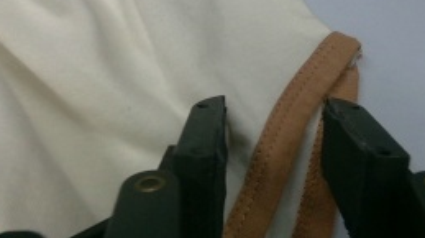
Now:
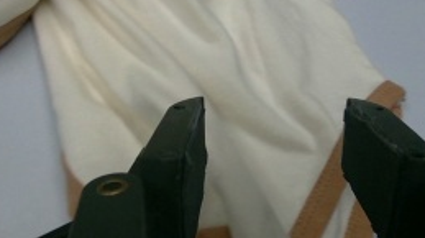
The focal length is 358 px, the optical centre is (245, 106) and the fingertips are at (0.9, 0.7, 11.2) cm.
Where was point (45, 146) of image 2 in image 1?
out of view
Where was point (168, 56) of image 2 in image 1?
out of view
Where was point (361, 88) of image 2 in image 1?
[297, 50]
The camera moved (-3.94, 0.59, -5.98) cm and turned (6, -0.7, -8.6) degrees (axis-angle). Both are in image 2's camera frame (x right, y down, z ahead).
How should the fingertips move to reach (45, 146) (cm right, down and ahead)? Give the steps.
Match in image 1: out of view, so can't triangulate
Estimated depth ≈ 15.8 cm
Right of the camera = (x - centre x) · depth / focal length = (45 - 245) · 15.8 / 358 = -8.8 cm
Down from the camera = (y - centre y) · depth / focal length = (146 - 106) · 15.8 / 358 = 1.8 cm
From the fingertips = (right, down, depth) - fingertips = (-8.8, 1.8, 15.8) - (0.9, 0.7, 11.2) = (-9.7, 1.1, 4.6) cm
If I closed now, would that point be between the fingertips? no
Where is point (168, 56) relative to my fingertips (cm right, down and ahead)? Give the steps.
Match in image 1: out of view, so can't triangulate
Estimated depth ≈ 18.0 cm
Right of the camera = (x - centre x) · depth / focal length = (168 - 245) · 18.0 / 358 = -3.9 cm
Down from the camera = (y - centre y) · depth / focal length = (56 - 106) · 18.0 / 358 = -2.5 cm
From the fingertips = (right, down, depth) - fingertips = (-3.9, -2.5, 18.0) - (0.9, 0.7, 11.2) = (-4.8, -3.2, 6.8) cm
If I closed now, would that point be between the fingertips? no
